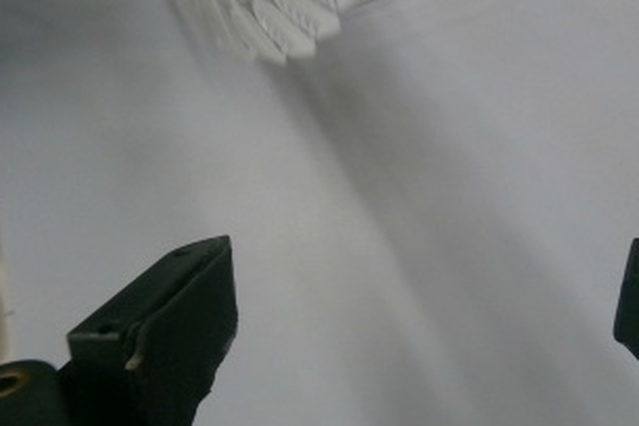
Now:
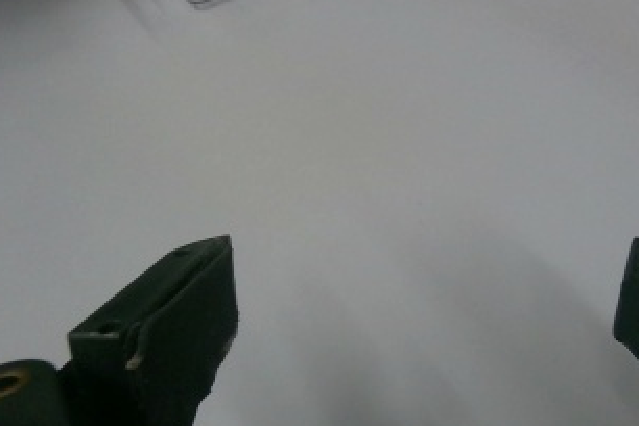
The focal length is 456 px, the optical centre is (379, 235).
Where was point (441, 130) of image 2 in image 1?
[459, 250]
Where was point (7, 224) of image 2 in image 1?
[77, 282]
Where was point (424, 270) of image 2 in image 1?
[423, 400]
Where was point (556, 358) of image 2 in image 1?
out of view
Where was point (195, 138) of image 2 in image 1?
[241, 217]
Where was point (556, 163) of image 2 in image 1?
[552, 308]
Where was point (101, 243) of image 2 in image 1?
hidden
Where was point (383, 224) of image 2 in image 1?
[395, 346]
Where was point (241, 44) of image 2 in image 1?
[288, 105]
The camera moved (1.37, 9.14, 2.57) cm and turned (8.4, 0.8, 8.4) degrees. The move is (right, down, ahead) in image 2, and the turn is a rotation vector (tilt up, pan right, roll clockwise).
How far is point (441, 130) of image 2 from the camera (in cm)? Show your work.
In image 1: (459, 250)
Lens distortion: small
With the camera's turn undone = (459, 250) rotated by (-8.4, -0.8, -8.4) degrees = (460, 306)
Disparity in y = 306 − 130 = 176 px
Pixels from centre = 306 − 235 = 71 px
Depth = (focal length × move down − pixels from centre × move ahead) ÷ disparity = (456 × 9.14 − 71 × 2.57) ÷ 176 = (4167.84 − 182.47) ÷ 176 = 3985.37 ÷ 176 = 22.6 cm
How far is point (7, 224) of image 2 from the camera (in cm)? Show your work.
In image 1: (77, 282)
Lens distortion: small
With the camera's turn undone = (77, 282) rotated by (-8.4, -0.8, -8.4) degrees = (73, 398)
Disparity in y = 398 − 224 = 174 px
Pixels from centre = 398 − 235 = 163 px
Depth = (focal length × move down − pixels from centre × move ahead) ÷ disparity = (456 × 9.14 − 163 × 2.57) ÷ 174 = (4167.84 − 418.91) ÷ 174 = 3748.93 ÷ 174 = 21.5 cm
